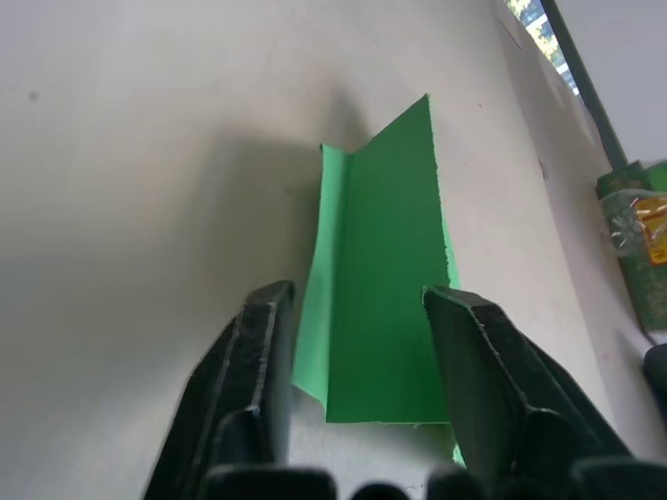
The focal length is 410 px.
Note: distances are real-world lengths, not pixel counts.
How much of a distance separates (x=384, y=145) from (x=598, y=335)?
0.806 ft

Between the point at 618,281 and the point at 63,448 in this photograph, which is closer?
the point at 63,448

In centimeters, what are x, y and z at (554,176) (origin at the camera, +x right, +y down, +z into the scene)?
(20.0, -6.3, 36.3)

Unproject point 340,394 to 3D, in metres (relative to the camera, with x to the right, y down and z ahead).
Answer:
(0.002, 0.042, 0.114)

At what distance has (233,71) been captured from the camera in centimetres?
14.6

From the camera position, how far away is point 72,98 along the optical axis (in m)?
0.103

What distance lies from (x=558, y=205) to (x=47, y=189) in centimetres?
35.5

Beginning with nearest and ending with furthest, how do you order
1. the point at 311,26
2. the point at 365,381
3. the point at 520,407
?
the point at 520,407, the point at 365,381, the point at 311,26

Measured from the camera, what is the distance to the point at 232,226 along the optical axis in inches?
4.83

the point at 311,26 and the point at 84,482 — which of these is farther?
the point at 311,26

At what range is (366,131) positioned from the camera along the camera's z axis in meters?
0.193

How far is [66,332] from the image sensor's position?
0.083 metres

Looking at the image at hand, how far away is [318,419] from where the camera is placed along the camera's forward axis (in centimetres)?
11.4

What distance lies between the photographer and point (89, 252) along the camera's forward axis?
92 mm

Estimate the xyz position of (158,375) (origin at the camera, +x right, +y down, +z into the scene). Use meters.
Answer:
(-0.040, 0.029, 0.092)

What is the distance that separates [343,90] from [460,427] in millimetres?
157

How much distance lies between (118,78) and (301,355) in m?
0.093

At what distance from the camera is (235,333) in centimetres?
7.1

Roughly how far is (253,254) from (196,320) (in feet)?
0.092

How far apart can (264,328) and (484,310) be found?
4.1cm

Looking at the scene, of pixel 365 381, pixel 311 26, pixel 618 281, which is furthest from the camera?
pixel 618 281

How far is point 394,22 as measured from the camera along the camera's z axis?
0.251 m

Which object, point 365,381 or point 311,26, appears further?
point 311,26
